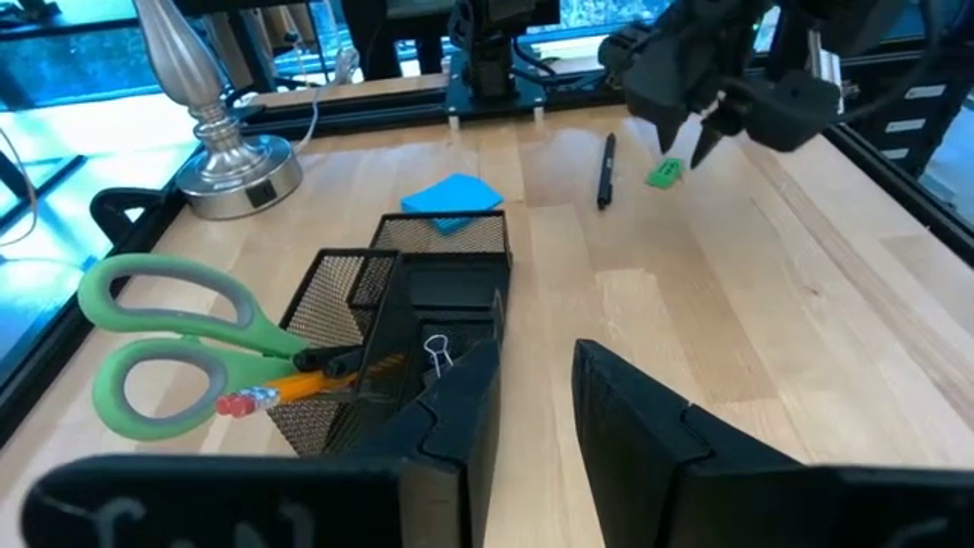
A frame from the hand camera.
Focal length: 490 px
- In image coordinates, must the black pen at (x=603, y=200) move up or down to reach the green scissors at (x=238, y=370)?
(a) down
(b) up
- a
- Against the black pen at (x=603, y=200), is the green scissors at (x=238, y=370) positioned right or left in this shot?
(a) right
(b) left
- b
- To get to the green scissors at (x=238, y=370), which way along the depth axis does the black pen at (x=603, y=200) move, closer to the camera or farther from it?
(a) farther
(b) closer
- b
